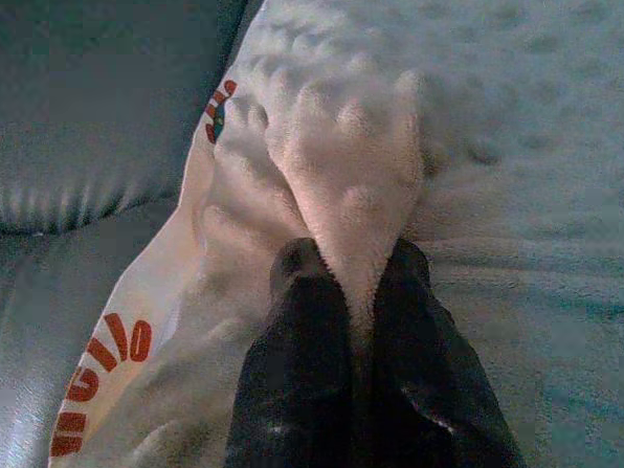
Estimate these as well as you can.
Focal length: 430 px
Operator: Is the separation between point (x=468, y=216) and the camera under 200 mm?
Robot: Yep
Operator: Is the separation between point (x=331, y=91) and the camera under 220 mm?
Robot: Yep
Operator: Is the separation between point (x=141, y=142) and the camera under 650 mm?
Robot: Yep
